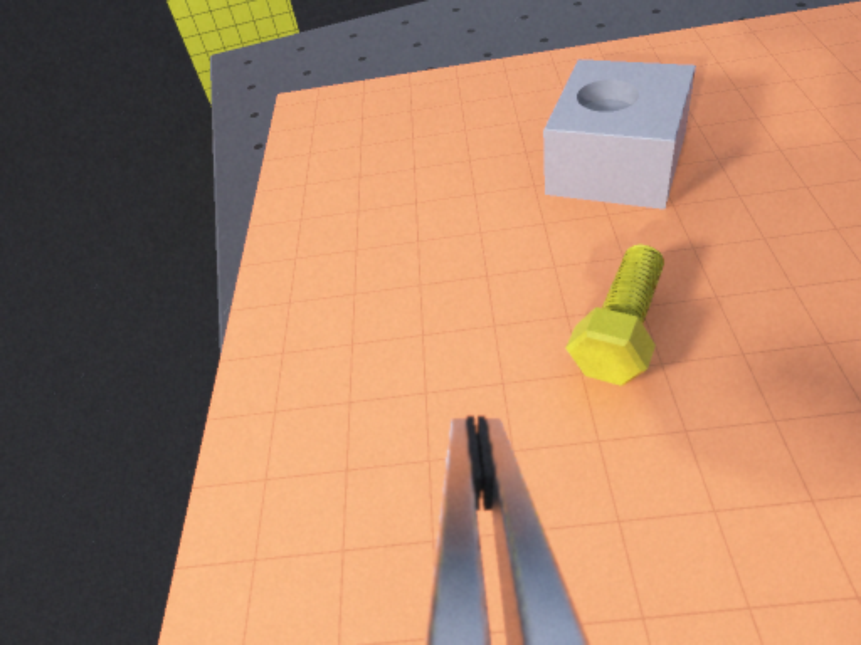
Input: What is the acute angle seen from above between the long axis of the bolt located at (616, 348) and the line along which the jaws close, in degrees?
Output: 64 degrees
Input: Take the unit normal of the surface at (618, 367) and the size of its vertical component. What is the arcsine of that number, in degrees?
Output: 0 degrees
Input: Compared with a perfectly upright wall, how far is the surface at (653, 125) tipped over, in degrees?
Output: 90 degrees
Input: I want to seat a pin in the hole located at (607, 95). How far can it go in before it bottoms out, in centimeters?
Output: 1.0 cm
